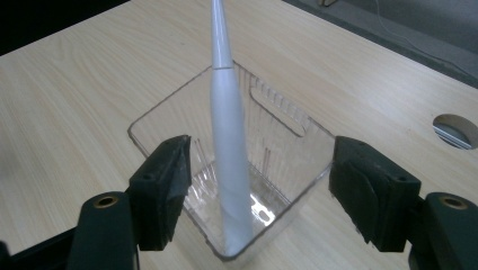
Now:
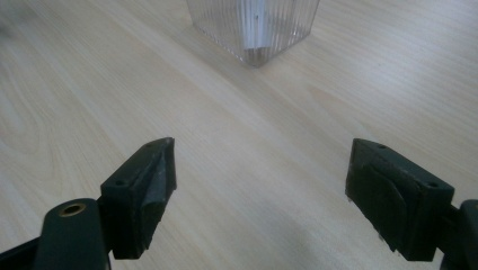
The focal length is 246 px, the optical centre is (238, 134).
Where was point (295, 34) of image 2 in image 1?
[281, 227]
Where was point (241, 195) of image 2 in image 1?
out of view
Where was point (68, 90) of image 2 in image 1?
out of view
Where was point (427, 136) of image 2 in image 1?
out of view
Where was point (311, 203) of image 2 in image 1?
out of view
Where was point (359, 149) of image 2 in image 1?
on the gripper
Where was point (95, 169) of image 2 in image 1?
out of view
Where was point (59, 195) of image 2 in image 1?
out of view
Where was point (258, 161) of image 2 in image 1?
out of view
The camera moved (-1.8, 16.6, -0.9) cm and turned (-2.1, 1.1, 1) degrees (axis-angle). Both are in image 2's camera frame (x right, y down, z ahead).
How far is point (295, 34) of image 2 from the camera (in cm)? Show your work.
In image 1: (281, 227)
Lens distortion: small
Corrected for the turn = (281, 227) rotated by (2.1, -1.1, -1) degrees = (277, 216)
Parallax in y = 216 − 34 = 182 px
Pixels from centre = 216 − 134 = 82 px
Depth = (focal length × move down − pixels from centre × move ahead) ÷ parallax = (246 × 16.6 − 82 × (-0.9)) ÷ 182 = (4083.6 − (-73.8)) ÷ 182 = 4157.4 ÷ 182 = 22.8 cm
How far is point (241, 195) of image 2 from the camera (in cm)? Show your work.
In image 1: out of view, so can't triangulate
Depth ≈ 16.1 cm
